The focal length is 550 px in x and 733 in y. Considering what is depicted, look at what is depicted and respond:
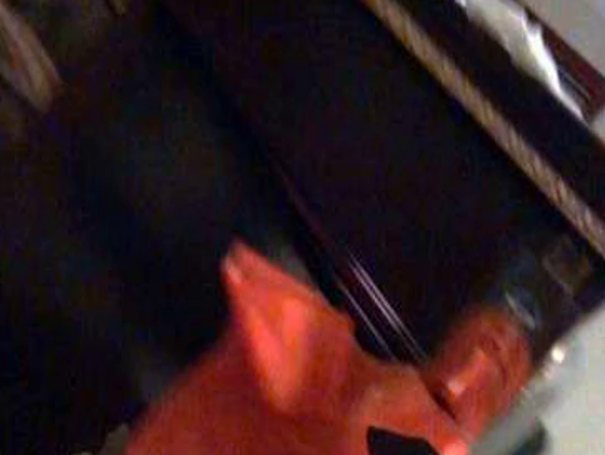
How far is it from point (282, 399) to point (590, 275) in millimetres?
229

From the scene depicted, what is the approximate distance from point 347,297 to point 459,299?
0.08 m

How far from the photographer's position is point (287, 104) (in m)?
0.49

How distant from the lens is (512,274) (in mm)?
426

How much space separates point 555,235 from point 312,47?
8.94 inches

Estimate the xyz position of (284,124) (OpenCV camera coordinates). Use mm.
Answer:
(-18, -69, 490)

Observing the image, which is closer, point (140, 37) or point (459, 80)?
point (459, 80)

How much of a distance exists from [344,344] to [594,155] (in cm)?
20.2

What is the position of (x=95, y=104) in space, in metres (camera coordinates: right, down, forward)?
(-0.212, -0.095, 0.535)

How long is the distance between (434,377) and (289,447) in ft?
0.35

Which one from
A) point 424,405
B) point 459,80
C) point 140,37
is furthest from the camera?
point 140,37

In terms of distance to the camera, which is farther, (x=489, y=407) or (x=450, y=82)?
(x=450, y=82)

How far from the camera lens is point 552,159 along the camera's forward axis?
1.413 ft

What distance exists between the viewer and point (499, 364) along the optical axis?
0.39 m

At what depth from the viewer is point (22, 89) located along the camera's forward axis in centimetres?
85.9

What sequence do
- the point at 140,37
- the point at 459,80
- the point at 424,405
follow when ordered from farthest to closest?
the point at 140,37
the point at 459,80
the point at 424,405

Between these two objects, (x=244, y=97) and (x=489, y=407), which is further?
(x=244, y=97)

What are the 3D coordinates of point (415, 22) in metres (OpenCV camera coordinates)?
(0.091, -0.126, 0.472)

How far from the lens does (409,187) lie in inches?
17.89

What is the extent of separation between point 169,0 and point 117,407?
302 millimetres

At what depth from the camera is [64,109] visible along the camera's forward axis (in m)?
0.54

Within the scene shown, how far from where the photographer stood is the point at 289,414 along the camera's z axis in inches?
15.83

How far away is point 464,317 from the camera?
421 millimetres
